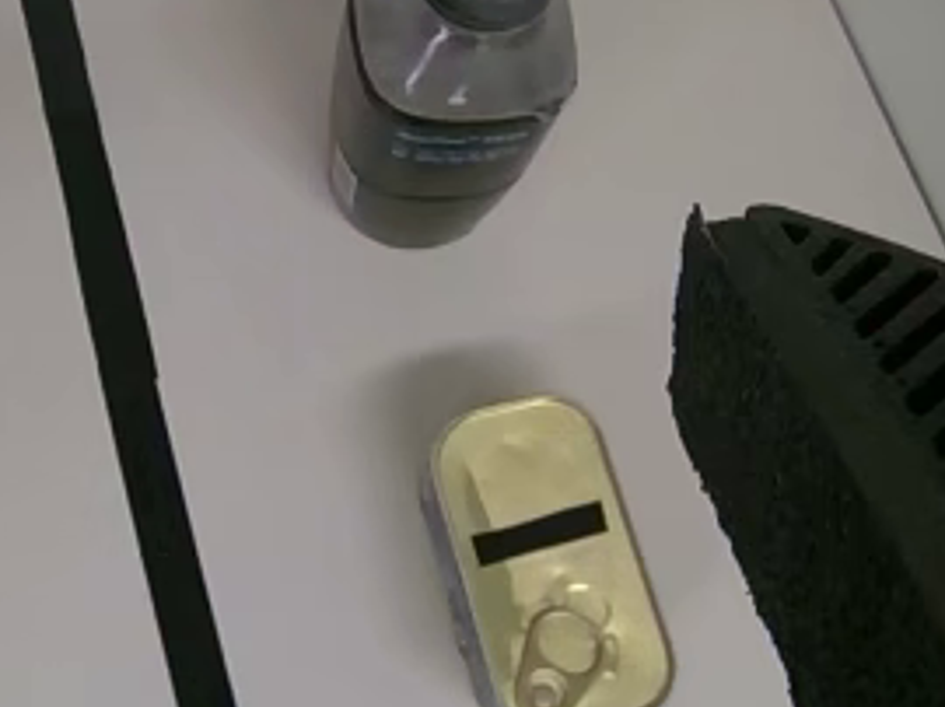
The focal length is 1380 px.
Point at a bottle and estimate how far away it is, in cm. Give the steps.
Location: (453, 78)
Opposite edges: (338, 57), (576, 68)
Size in pixels = sqrt((576 - 338)^2 + (68 - 57)^2) = 238 px
Physical size: about 7.0 cm
Depth = focal length * physical size / size in pixels = 1380 * 7.0 / 238 = 40.6 cm
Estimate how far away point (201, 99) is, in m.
0.52
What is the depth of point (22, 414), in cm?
47.1
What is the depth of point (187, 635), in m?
0.45
